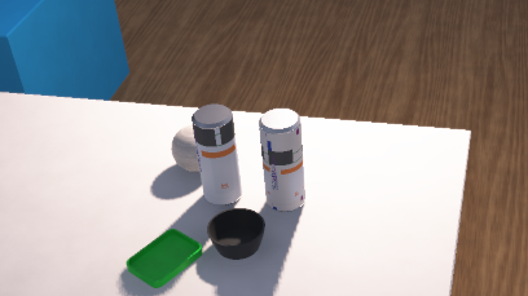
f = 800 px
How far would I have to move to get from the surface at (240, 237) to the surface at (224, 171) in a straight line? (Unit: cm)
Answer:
about 8.9cm
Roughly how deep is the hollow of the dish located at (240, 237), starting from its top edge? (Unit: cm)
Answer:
about 2.6cm
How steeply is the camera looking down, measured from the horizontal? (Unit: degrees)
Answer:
about 36 deg
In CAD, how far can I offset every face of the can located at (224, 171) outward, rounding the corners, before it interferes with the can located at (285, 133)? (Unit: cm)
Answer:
about 3.5cm
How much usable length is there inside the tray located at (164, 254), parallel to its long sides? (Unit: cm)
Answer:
about 7.9cm
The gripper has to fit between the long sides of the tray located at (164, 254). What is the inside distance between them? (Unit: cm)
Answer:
about 5.6cm
